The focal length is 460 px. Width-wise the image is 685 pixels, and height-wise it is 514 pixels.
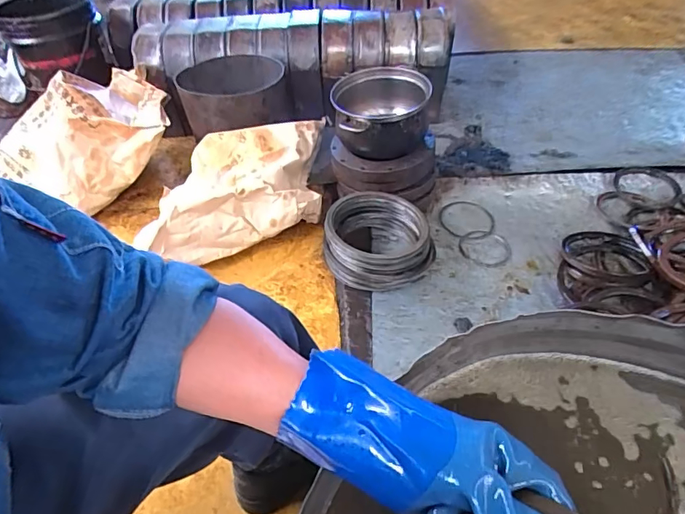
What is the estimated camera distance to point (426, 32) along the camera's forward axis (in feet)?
4.63

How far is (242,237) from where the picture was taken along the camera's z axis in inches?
41.00

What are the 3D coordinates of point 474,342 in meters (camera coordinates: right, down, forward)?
(0.142, 0.092, 0.500)

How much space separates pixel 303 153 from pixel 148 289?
830 millimetres

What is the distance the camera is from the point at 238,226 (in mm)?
1027

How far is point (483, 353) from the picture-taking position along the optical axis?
1.723 feet

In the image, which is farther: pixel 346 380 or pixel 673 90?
pixel 673 90

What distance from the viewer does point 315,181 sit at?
125.7cm

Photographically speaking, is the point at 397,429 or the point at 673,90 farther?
the point at 673,90

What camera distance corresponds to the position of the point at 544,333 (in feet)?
1.69

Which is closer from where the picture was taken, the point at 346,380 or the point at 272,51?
the point at 346,380

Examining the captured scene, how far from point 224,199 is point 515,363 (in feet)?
2.25

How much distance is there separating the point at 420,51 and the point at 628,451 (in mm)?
1221

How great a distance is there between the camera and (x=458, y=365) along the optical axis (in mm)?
526

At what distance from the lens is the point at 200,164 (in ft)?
3.43

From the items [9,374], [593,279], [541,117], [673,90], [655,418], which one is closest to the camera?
[9,374]

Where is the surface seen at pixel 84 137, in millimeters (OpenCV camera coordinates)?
(-653, -301, 1175)

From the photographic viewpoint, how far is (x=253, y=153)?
42.14 inches

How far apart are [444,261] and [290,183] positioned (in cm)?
41.2

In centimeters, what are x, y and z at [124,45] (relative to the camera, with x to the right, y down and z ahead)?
(-76.8, -74.6, 163.6)

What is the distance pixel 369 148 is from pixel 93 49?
3.665 feet

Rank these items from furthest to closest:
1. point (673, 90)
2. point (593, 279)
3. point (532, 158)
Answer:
point (673, 90), point (532, 158), point (593, 279)

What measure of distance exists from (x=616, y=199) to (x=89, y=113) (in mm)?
1333
